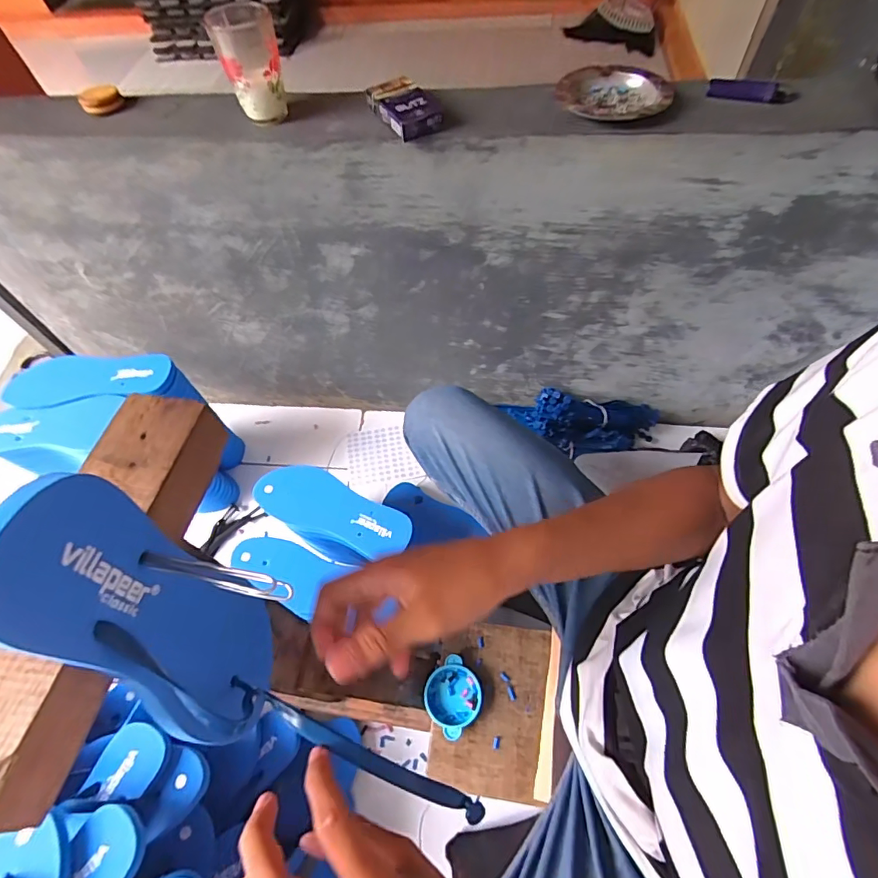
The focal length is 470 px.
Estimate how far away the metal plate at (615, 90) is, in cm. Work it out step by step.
Opposite edges: (556, 94), (675, 94)
True size ~ 13.1 cm
Size in pixels = 675 - 556 = 119 px
Distance = focal length * true size / size in pixels = 470 * 13.1 / 119 = 51.7 cm
